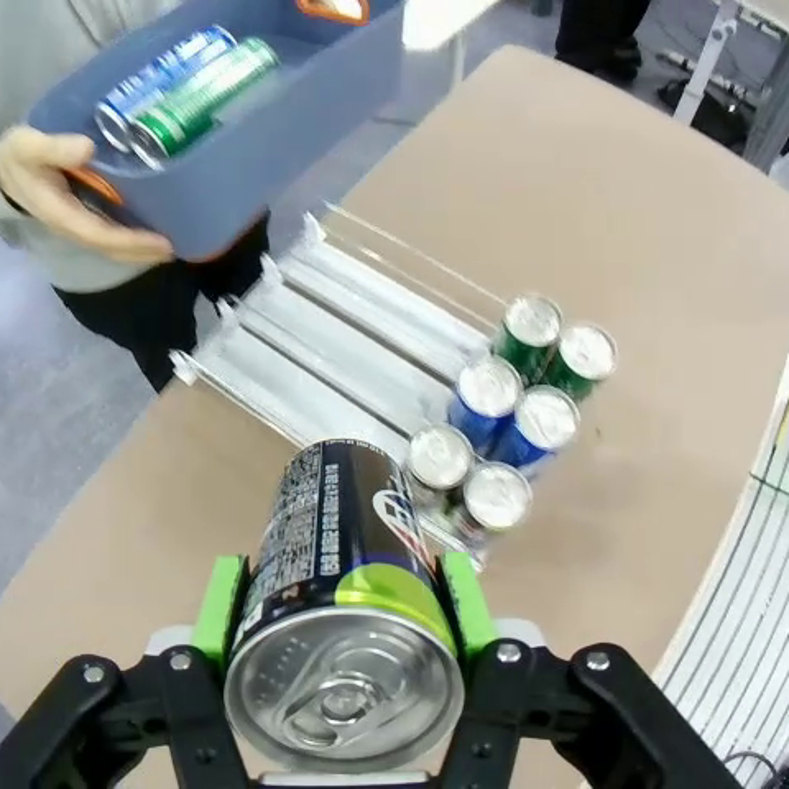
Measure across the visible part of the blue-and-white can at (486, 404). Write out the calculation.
True size ≈ 4.8 cm
Edge pixels: (456, 389), (510, 416)
Size in pixels = √((510 − 456)² + (416 − 389)²) = 60 px
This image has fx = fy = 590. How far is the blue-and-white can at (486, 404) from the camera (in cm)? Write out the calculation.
Depth = focal length × true size ÷ size in pixels = 590 × 4.8 ÷ 60 = 47.2 cm
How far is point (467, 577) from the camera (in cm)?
13.2
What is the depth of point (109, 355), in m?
1.666
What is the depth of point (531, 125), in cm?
75.9
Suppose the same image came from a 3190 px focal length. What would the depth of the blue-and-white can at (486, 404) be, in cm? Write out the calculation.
Depth = focal length × true size ÷ size in pixels = 3190 × 4.8 ÷ 60 = 255.2 cm
